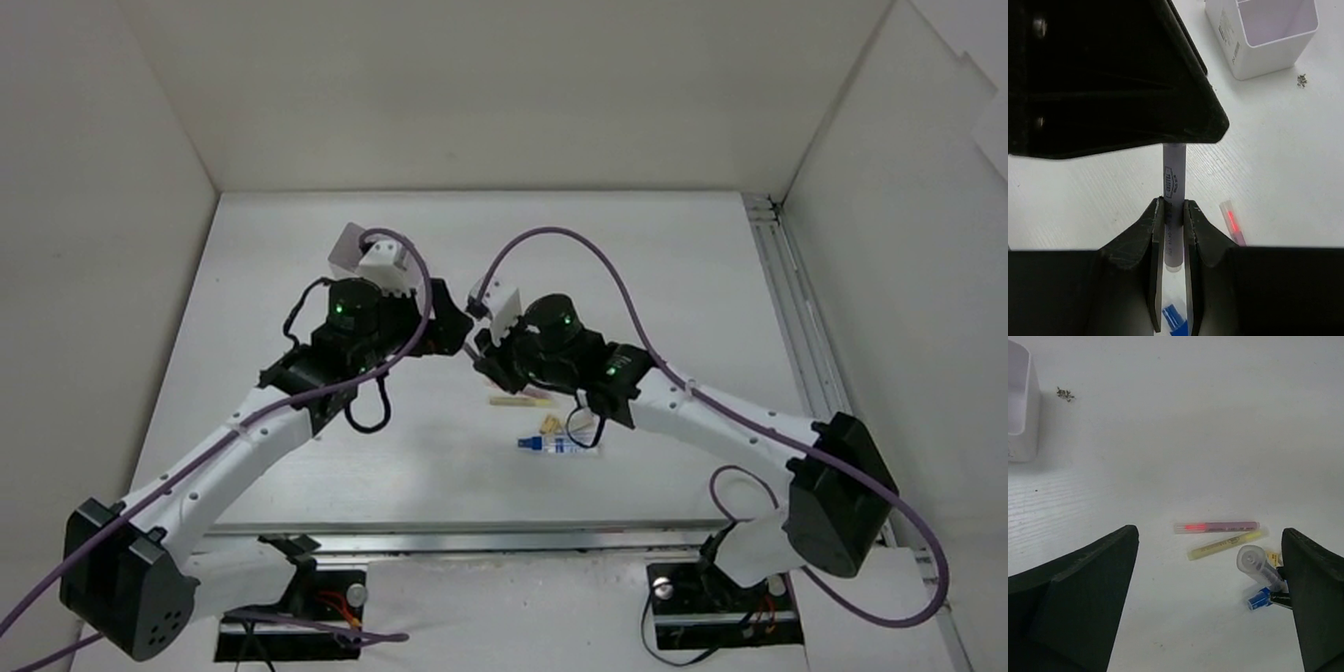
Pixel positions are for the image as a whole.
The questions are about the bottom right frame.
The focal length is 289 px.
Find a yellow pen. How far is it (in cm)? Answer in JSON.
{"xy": [1225, 546], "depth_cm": 37.0}
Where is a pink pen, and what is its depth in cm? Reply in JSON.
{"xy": [1216, 528], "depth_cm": 37.2}
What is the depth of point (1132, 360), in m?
0.388
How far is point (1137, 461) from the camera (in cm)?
35.8
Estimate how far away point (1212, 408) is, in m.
0.420
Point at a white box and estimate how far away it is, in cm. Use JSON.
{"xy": [1008, 400], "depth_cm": 31.3}
